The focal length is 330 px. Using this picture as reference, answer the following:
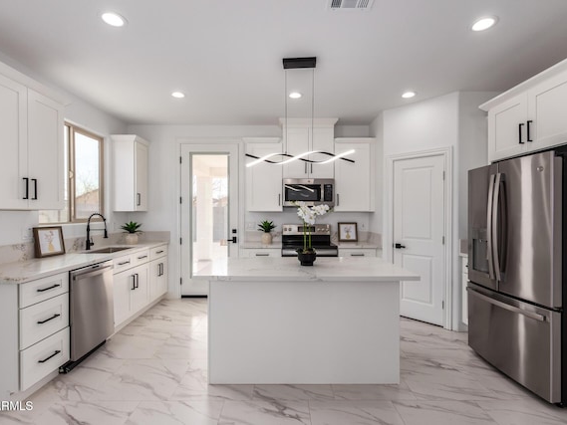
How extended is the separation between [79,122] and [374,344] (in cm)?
387

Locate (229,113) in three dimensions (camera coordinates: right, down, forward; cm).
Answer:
(-73, -133, 439)

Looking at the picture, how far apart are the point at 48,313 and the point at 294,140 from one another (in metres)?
3.39

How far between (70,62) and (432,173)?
3.87m

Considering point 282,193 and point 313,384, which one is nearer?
point 313,384

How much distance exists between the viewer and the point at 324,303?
2495 mm

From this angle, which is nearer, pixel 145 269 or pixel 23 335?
pixel 23 335

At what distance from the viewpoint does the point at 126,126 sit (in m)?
4.88

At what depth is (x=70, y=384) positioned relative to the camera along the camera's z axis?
2489 millimetres

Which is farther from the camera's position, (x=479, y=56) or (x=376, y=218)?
(x=376, y=218)

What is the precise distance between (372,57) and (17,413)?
146 inches

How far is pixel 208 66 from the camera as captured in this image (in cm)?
295

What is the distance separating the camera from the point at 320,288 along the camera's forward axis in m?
2.49

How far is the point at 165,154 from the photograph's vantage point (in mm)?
4959

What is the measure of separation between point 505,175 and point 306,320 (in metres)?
1.89

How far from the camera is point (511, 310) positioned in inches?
96.6

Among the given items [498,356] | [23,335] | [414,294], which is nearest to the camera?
[23,335]

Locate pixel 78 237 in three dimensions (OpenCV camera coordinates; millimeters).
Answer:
(-2357, 286, 3727)

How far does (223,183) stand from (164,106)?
4.54ft

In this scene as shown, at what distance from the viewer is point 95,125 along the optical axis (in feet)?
13.3

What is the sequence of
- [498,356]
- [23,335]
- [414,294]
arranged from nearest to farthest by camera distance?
[23,335] < [498,356] < [414,294]

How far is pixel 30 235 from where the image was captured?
3015mm

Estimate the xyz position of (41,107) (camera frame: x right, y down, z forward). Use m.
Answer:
(-2.02, -0.87, 2.71)
